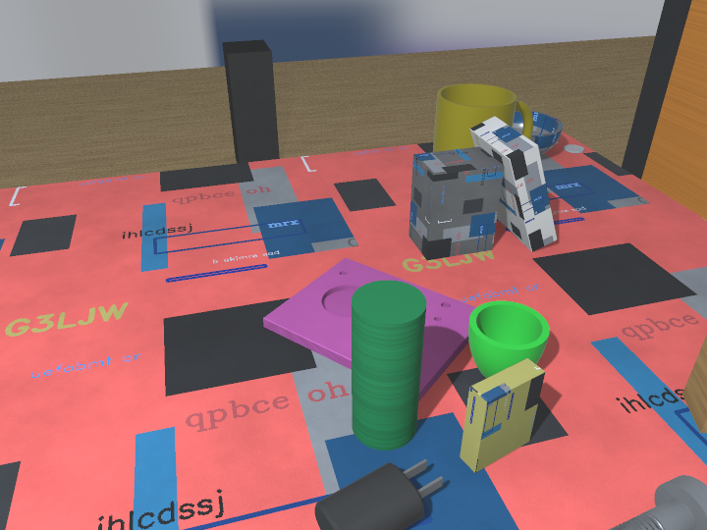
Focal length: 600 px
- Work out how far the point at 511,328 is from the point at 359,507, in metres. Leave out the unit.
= 0.169
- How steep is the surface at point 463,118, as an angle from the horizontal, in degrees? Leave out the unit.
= 90
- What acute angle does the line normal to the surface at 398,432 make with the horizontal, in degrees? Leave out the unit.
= 0
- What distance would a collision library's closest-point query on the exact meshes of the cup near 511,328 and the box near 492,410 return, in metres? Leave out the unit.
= 0.027
